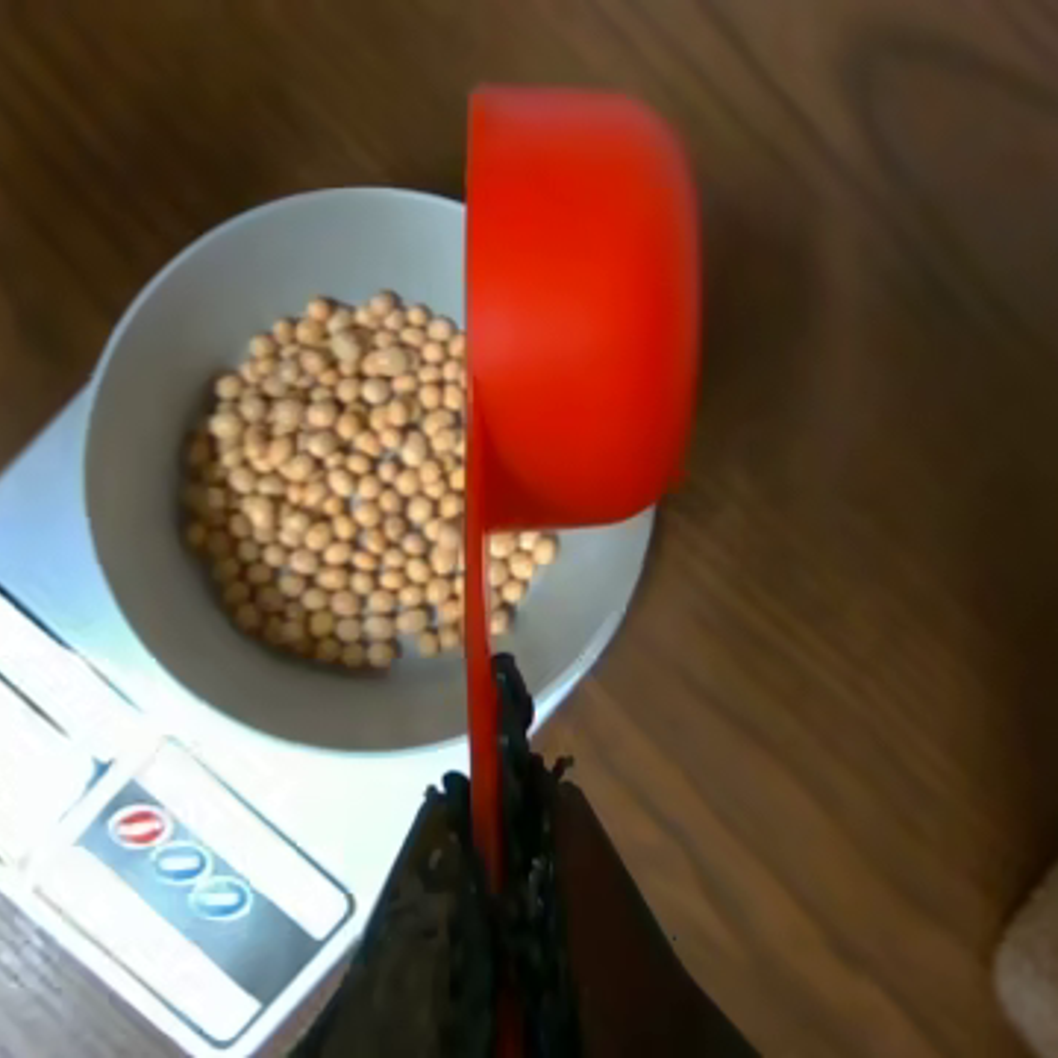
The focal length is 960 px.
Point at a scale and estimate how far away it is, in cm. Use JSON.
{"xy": [63, 771], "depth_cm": 25.1}
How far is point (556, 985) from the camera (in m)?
0.062
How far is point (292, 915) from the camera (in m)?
0.253
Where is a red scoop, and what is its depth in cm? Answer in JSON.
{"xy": [580, 295], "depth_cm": 11.3}
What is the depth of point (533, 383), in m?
0.114
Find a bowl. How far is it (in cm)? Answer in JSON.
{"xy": [171, 360], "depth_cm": 21.3}
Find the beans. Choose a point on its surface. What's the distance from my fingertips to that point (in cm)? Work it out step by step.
Where the fingertips would meet: at (473, 874), depth ≈ 9.5 cm
Beans: at (327, 483), depth ≈ 23.1 cm
Ahead = object depth − fingertip depth = 23.1 − 9.5 = 13.6 cm
Right of the fingertips ≈ -3.6 cm
Down from the fingertips ≈ -4.5 cm
Total distance = √(ahead² + right² + down²) = √(13.6² + (-3.6)² + (-4.5)²) = 14.8 cm
